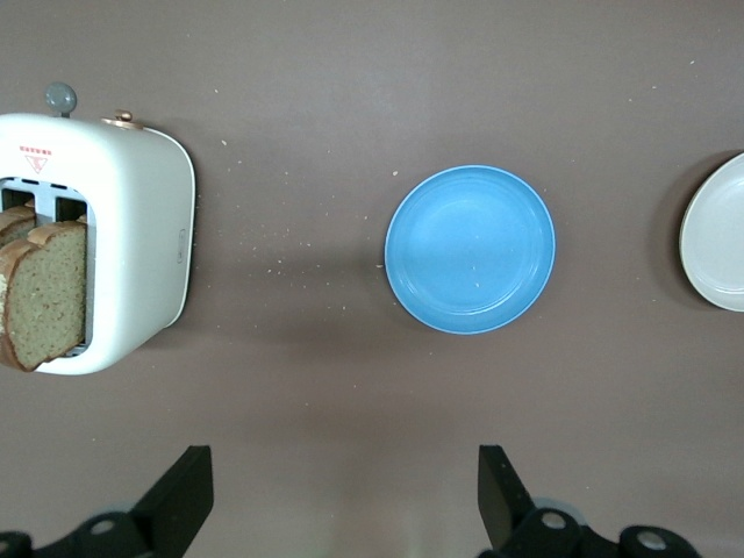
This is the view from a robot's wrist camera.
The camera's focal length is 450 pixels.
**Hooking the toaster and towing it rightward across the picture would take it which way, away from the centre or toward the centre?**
Toward the centre.

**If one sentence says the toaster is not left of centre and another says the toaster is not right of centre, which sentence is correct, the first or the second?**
The second.

